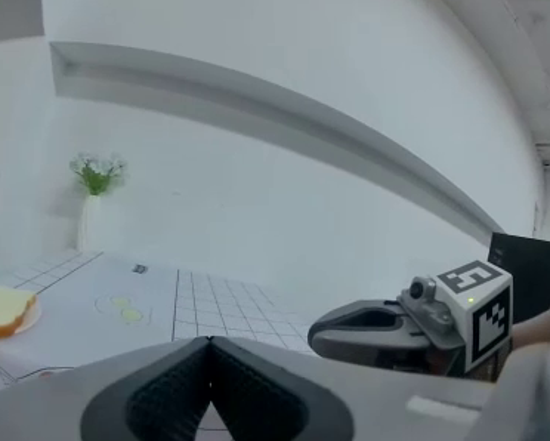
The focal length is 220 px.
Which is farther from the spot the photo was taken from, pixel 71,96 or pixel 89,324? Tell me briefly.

That's pixel 71,96.

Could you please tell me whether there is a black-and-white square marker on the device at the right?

Yes, there is a black-and-white marker on the device at the right.

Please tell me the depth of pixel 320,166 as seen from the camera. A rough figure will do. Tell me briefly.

Its depth is about 966 mm.

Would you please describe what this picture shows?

A wide-angle view past dark gripper jaws shows a white surface with grid lines, a vase of flowers against a white wall, a bread-like item at the left edge, and another gripper-like device with square markers on the right.

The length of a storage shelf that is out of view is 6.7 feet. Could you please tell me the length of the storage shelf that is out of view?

6.7 feet

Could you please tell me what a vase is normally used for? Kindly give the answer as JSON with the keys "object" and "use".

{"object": "vase", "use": "holding flowers"}

